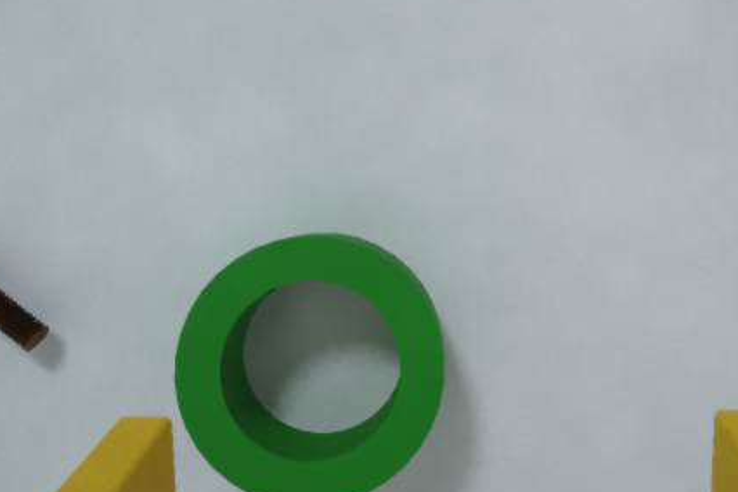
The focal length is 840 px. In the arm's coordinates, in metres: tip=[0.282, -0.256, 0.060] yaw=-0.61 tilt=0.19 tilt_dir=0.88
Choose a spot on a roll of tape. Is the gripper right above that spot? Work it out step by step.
Roll of tape: at (269, 440)
Where the gripper would land: (440, 392)
Gap right in the picture ≈ -0.031 m
Gap up in the picture ≈ -0.006 m
Picture right, in the arm's axes = (cos(yaw), sin(yaw)) = (cos(-0.61), sin(-0.61)) = (0.820, -0.573)
Picture up, in the arm's axes = (-sin(yaw), cos(yaw)) = (0.573, 0.820)
Move = gap right × picture right + gap up × picture up = -0.031 × (0.820, -0.573) + (-0.006) × (0.573, 0.820) = (-0.029, 0.013) m
New position = tip + move = (0.282, -0.256) + (-0.029, 0.013) = (0.253, -0.243) m
Length of the move = √((-0.029)² + 0.013²) = 0.032 m
Lined up (within 0.02 m)? 0.032 ≥ 0.02, so no
